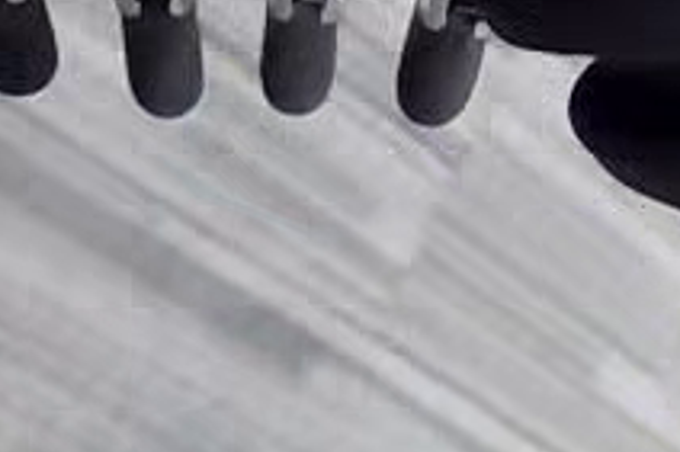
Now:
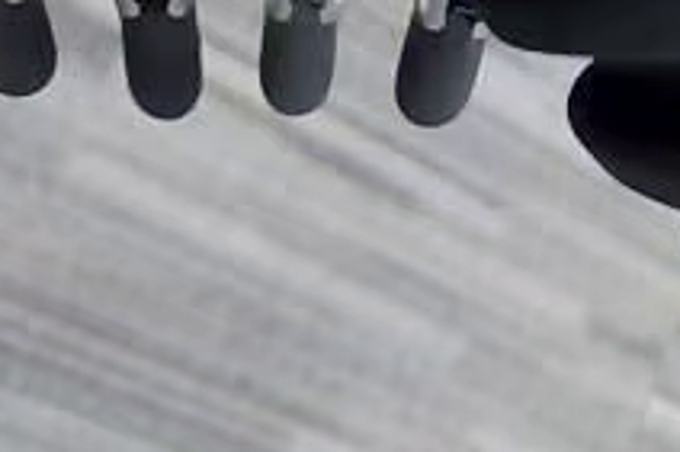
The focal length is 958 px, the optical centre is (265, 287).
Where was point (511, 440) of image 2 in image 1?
out of view
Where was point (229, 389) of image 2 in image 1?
out of view
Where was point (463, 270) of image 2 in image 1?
out of view
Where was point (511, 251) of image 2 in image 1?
out of view
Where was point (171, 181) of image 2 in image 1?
out of view
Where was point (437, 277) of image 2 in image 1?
out of view
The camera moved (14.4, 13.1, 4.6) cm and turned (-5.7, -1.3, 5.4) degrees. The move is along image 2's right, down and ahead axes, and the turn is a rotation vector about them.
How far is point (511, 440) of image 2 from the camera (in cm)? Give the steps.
In image 1: out of view, so can't triangulate
Depth by eye ≈ 74.7 cm
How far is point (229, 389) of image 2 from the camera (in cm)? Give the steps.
In image 1: out of view, so can't triangulate
Depth by eye ≈ 65.0 cm
